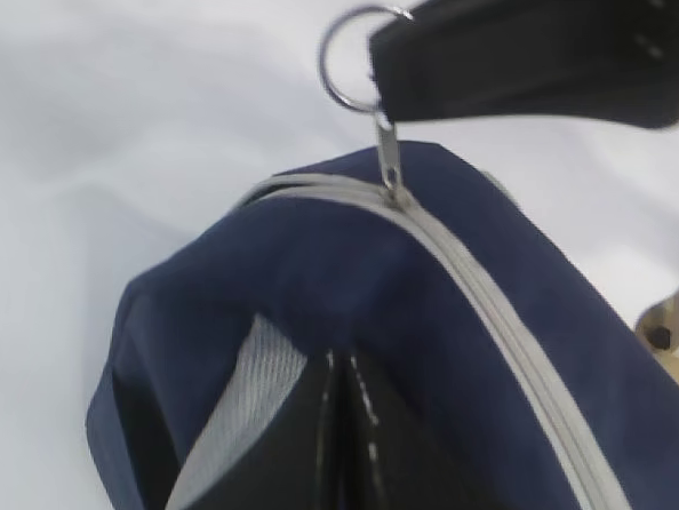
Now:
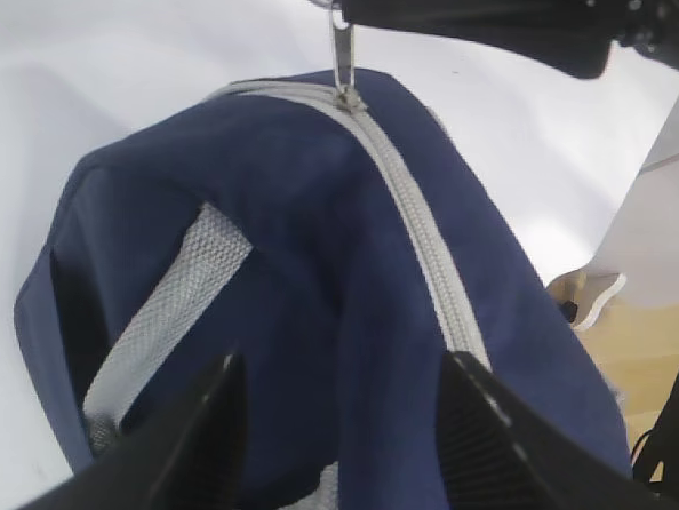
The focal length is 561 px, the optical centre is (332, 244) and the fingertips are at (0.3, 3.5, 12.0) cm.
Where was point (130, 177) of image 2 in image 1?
[176, 299]
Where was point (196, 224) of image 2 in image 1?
[249, 338]
